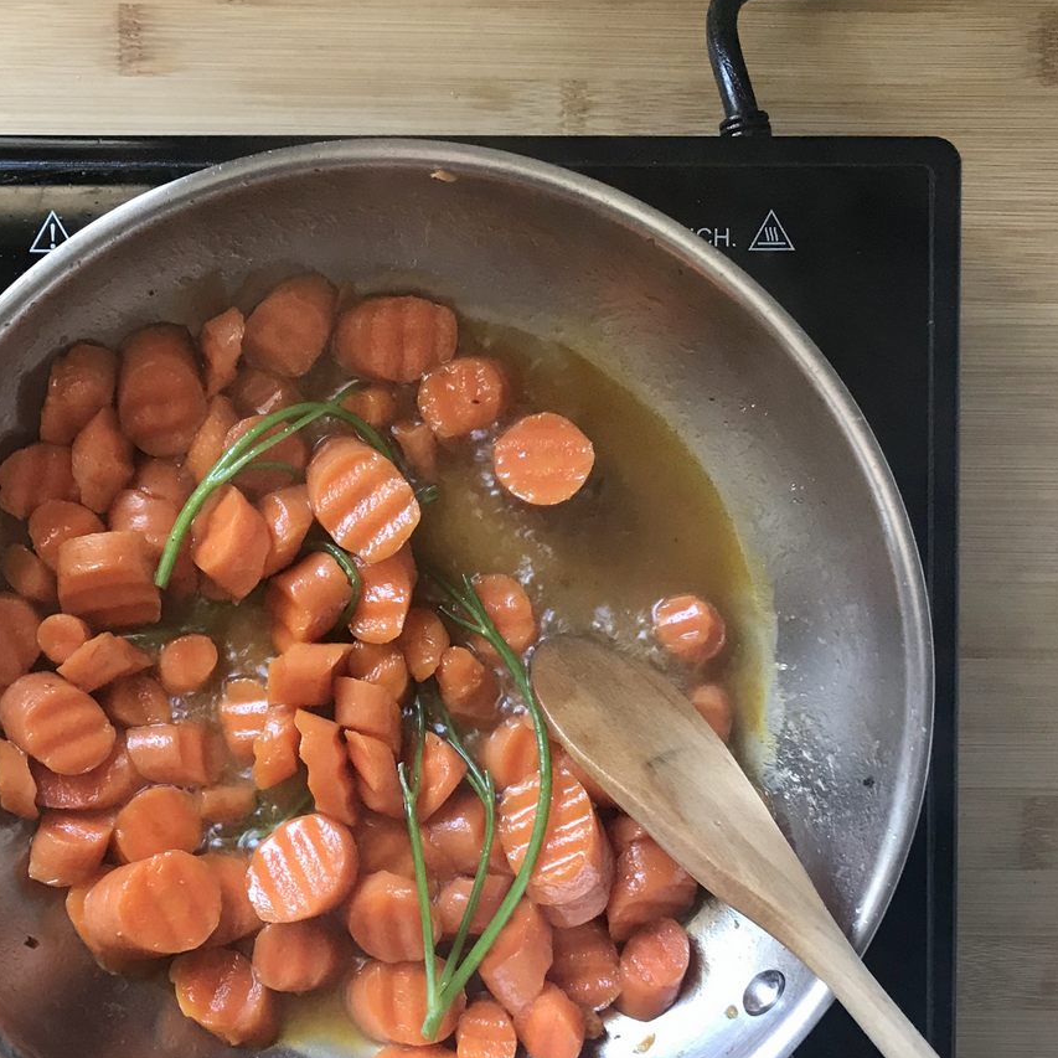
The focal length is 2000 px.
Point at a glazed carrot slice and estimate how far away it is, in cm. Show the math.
Pixel: (160, 391)
Edges: (156, 325), (163, 455)
Size in the image = sqrt((163 - 156)^2 + (455 - 325)^2) = 130 px
True size: about 3.4 cm
Depth = focal length * true size / size in the image = 2000 * 3.4 / 130 = 52.3 cm
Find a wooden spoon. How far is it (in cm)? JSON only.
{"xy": [722, 832], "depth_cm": 48.5}
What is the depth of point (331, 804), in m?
0.528
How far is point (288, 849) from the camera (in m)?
0.527
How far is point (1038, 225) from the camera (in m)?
0.547
